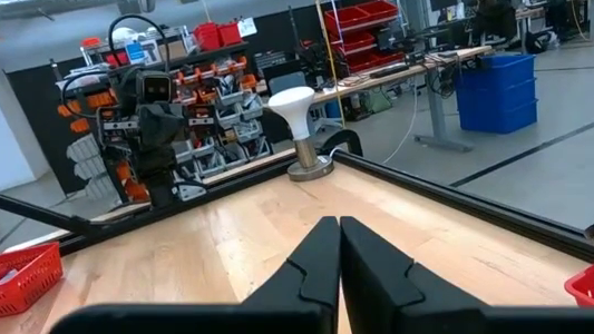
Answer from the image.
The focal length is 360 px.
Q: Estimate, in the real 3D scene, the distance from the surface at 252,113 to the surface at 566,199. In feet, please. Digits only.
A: 6.1
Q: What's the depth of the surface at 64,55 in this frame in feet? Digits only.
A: 14.9
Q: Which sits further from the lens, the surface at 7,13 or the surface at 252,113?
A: surface at 7,13
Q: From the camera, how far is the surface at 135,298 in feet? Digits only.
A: 1.5
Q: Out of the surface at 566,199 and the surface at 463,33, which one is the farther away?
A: surface at 463,33
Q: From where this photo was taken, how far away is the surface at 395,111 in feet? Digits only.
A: 15.1
